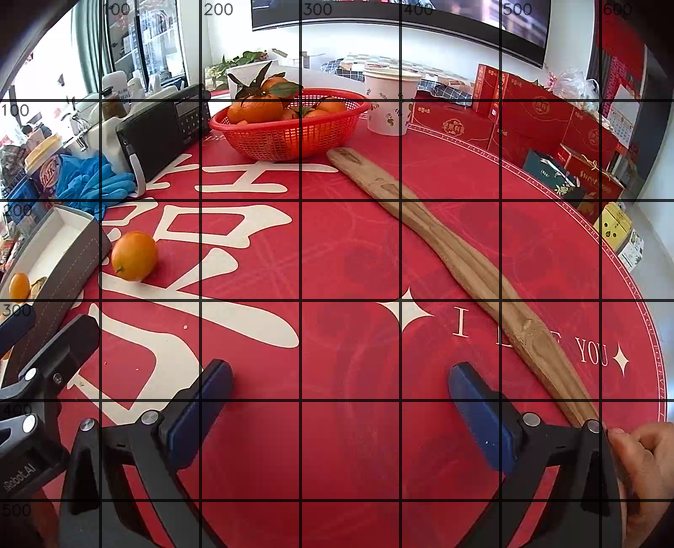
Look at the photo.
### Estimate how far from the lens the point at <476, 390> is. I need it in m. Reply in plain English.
Depth: 0.083 m.

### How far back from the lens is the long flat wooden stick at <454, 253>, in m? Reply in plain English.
I'd say 0.149 m.

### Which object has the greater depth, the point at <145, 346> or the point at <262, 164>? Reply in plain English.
It would be the point at <262, 164>.

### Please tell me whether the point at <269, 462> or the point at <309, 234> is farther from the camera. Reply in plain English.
The point at <309, 234>, it's more distant.

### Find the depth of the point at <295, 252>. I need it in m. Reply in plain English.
It's about 0.158 m away.

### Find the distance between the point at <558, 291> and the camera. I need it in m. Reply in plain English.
Around 0.142 m.

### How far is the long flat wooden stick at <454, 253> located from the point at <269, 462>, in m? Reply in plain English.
Around 0.151 m, point to point.

